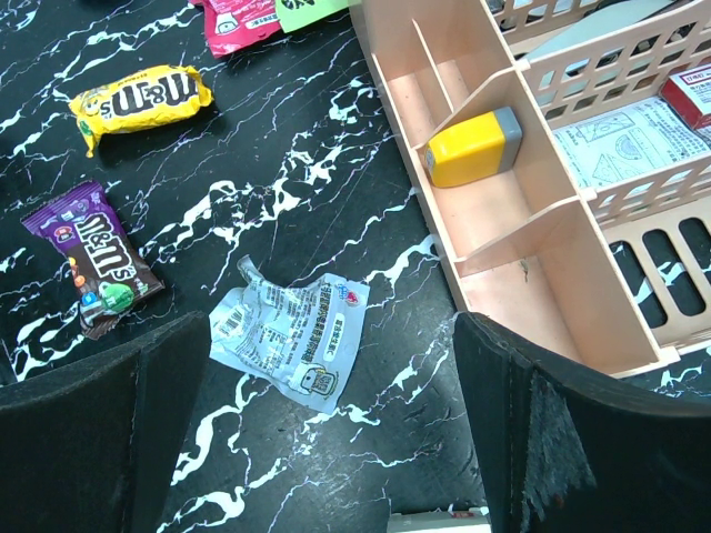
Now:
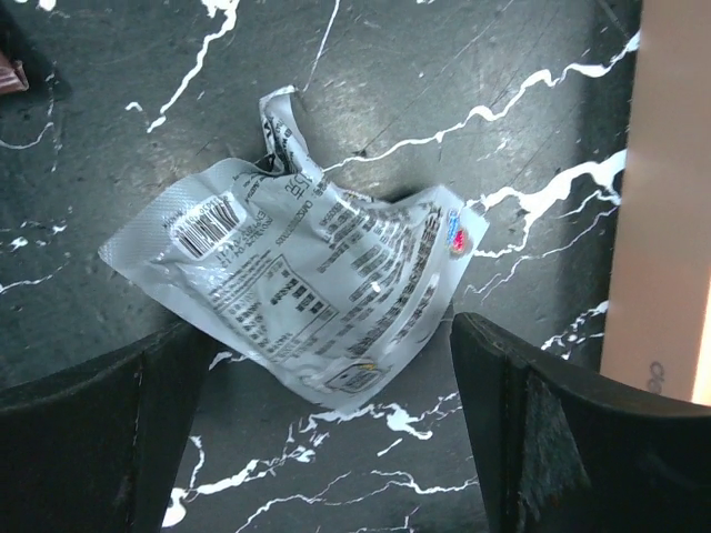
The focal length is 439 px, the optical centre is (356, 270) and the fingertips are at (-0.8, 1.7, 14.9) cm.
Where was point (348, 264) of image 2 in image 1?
[285, 313]
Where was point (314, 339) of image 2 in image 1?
[282, 355]
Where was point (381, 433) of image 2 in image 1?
[348, 426]
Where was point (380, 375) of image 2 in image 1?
[334, 379]
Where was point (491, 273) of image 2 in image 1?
[382, 314]
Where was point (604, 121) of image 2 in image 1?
[413, 226]
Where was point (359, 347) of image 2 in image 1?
[307, 355]
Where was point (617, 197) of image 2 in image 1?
[436, 257]
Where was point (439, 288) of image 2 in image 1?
[347, 322]
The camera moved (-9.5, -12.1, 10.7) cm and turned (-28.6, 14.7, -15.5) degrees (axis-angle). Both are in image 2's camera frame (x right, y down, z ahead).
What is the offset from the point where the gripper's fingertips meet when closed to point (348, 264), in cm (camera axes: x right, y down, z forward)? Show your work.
In image 1: (285, 313)
Lens distortion: small
Without the rotation = (285, 313) rotated by (28.6, -14.7, 15.5) degrees = (170, 35)
Disparity in y = 35 − 264 = -229 px
Pixels from centre = 35 − 270 = -235 px
Depth = (focal length × move down − pixels from centre × move ahead) / disparity = (439 × (-12.1) − (-235) × 10.7) / (-229) = (-5311.9 − (-2514.5)) / (-229) = -2797.4 / (-229) = 12.2 cm
Right of the camera = (x − centre x) × depth / focal length = (348 − 356) × 12.2 / 439 = -0.2 cm
Down from the camera = (y − centre y) × depth / focal length = (264 − 270) × 12.2 / 439 = -0.2 cm
Offset = (right, down, depth) − fingertips = (-0.2, -0.2, 12.2) − (-0.8, 1.7, 14.9) = (0.6, -1.9, -2.7) cm
Between the fingers? no
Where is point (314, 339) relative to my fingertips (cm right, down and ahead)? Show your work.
In image 1: (282, 355)
Lens distortion: small
Without the rotation = (282, 355) rotated by (28.6, -14.7, 15.5) degrees = (160, 85)
Disparity in y = 85 − 339 = -254 px
Pixels from centre = 85 − 270 = -185 px
Depth = (focal length × move down − pixels from centre × move ahead) / disparity = (439 × (-12.1) − (-185) × 10.7) / (-254) = (-5311.9 − (-1979.5)) / (-254) = -3332.4 / (-254) = 13.1 cm
Right of the camera = (x − centre x) × depth / focal length = (314 − 356) × 13.1 / 439 = -1.3 cm
Down from the camera = (y − centre y) × depth / focal length = (339 − 270) × 13.1 / 439 = 2.1 cm
Offset = (right, down, depth) − fingertips = (-1.3, 2.1, 13.1) − (-0.8, 1.7, 14.9) = (-0.5, 0.4, -1.8) cm
Between the fingers? maybe
